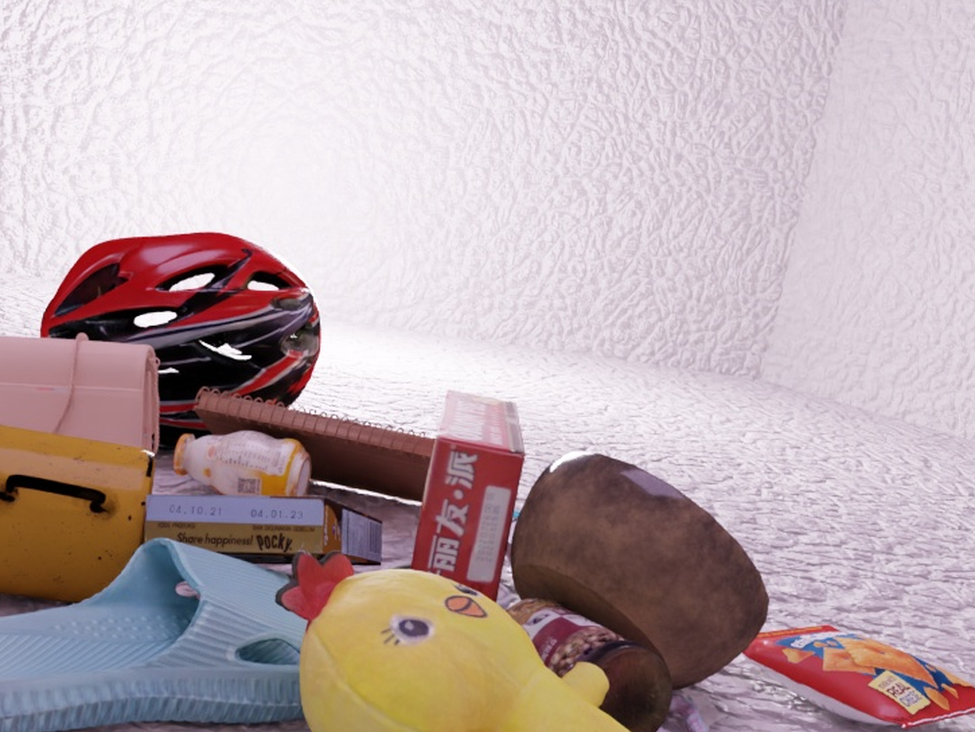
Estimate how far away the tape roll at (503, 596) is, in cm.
85.5
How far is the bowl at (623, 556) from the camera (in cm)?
74.3
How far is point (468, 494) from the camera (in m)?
0.846
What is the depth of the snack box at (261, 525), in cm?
77.0
